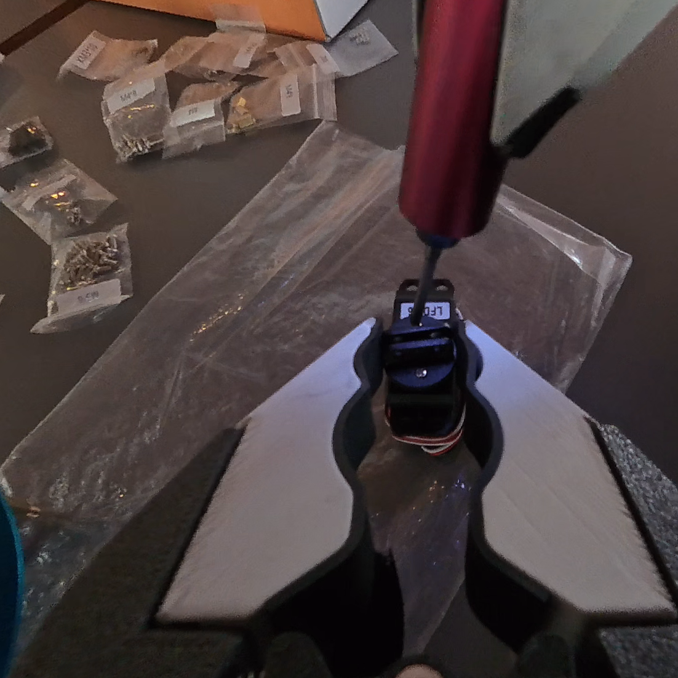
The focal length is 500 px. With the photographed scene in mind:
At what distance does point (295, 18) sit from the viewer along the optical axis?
30.7cm

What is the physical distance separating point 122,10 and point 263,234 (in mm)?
260

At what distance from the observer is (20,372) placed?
245 mm

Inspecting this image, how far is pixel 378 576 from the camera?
153mm

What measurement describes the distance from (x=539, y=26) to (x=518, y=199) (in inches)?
6.26

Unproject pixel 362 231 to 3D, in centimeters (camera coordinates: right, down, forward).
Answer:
(1.4, -4.7, 23.0)

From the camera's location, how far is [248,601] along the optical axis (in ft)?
0.21

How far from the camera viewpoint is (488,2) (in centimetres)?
7.0

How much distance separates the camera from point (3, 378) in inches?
9.66

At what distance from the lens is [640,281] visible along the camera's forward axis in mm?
177

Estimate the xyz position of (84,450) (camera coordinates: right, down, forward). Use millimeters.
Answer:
(-95, 45, 212)

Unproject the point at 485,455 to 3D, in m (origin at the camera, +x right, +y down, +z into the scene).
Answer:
(0.032, 0.025, 0.099)

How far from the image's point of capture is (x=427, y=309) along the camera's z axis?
140 millimetres

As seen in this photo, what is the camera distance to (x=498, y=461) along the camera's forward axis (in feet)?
0.27
